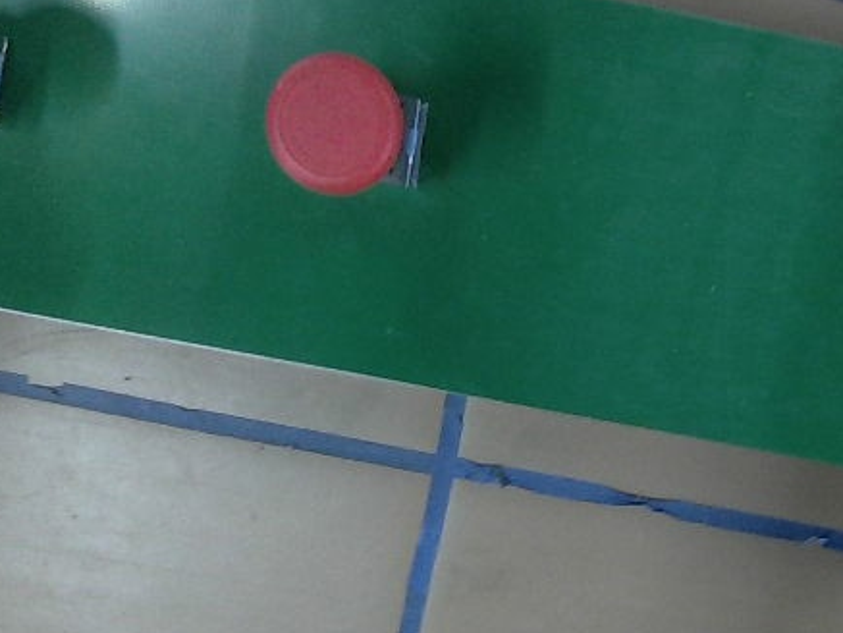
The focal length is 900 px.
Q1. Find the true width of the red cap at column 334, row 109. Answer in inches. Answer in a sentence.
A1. The width of the red cap at column 334, row 109 is 1.6 in.

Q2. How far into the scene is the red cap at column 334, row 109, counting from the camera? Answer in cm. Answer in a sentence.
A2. The red cap at column 334, row 109 lies at roughly 27.4 cm from the camera.

